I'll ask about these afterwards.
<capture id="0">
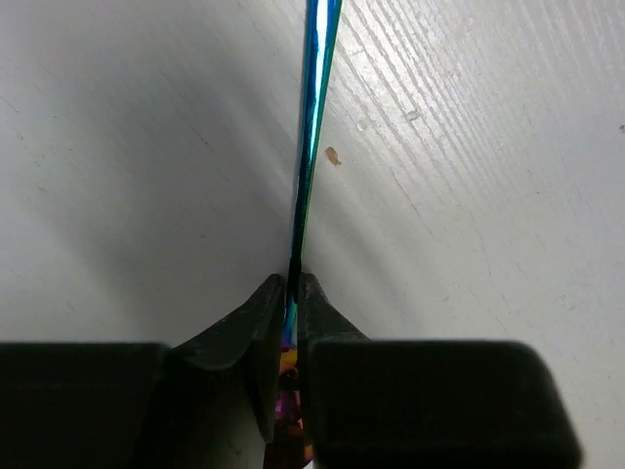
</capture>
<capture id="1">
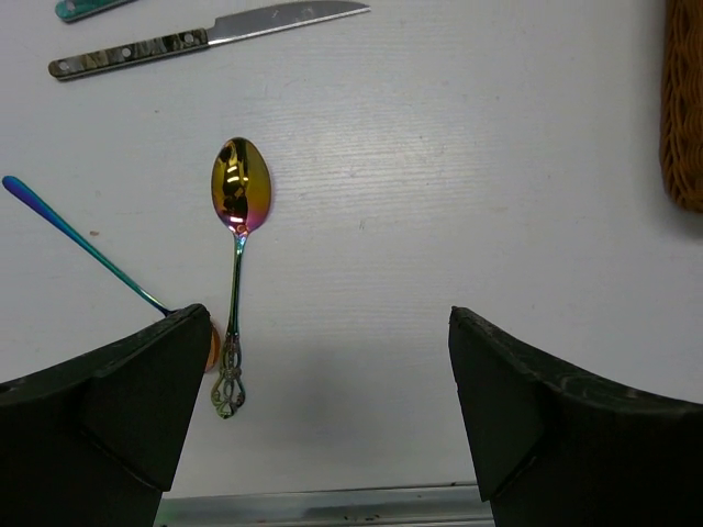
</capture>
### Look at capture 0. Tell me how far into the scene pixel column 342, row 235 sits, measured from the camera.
14.1 centimetres.

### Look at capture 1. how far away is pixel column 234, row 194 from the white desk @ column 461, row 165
16.7 centimetres.

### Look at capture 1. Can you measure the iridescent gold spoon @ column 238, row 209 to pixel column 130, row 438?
22.1 centimetres.

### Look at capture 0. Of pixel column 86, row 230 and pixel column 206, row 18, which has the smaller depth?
Pixel column 206, row 18.

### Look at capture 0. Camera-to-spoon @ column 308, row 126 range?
12.4 centimetres.

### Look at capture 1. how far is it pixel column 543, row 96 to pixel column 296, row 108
18.4 centimetres.

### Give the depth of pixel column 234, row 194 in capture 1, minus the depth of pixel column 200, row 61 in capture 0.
18.2 centimetres.

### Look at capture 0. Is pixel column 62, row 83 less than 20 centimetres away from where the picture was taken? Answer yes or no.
Yes.

